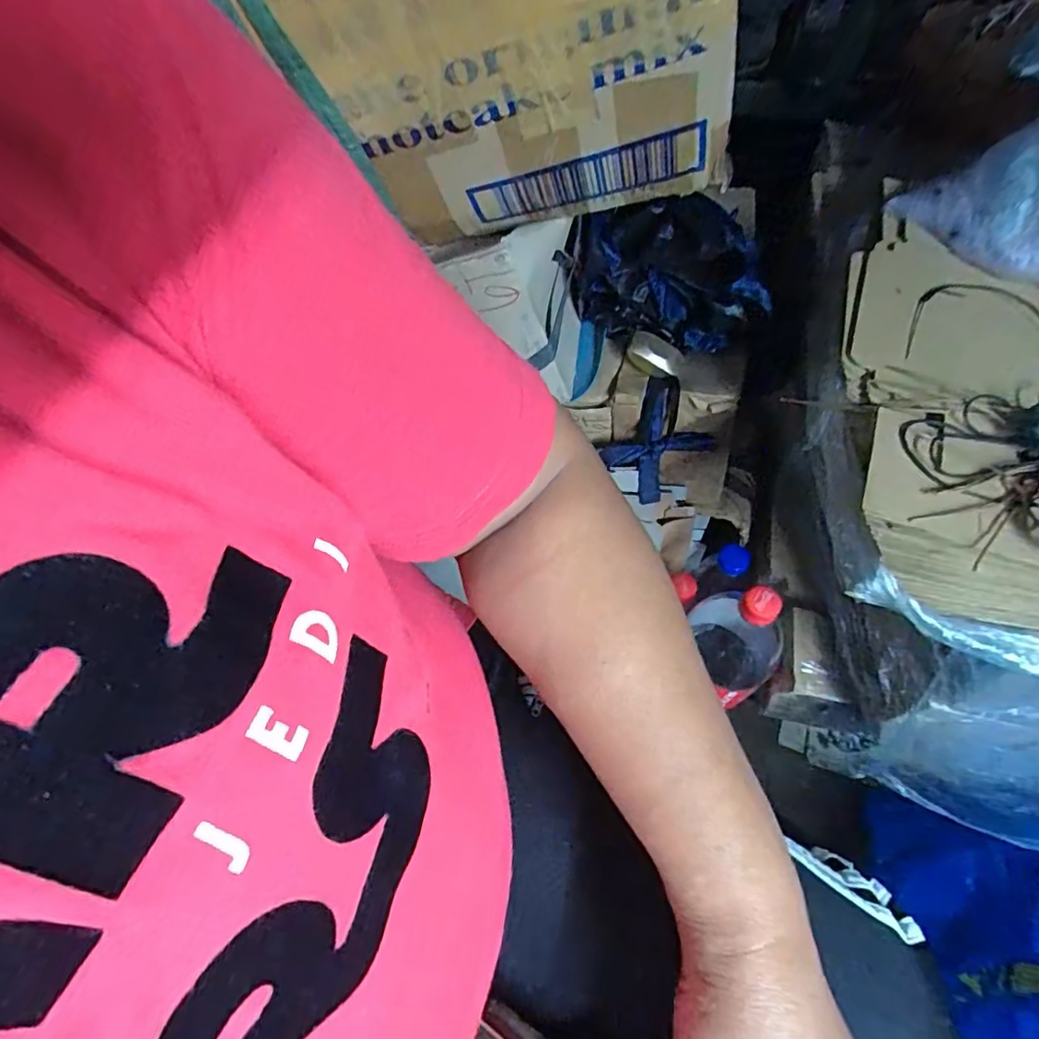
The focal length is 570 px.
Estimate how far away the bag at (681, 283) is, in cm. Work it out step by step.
Endpoints: (570, 290), (768, 290)
Real span: about 17.0 cm
Span in pixels = 768 - 570 = 198 px
Depth = focal length * real span / span in pixels = 570 * 17.0 / 198 = 48.9 cm
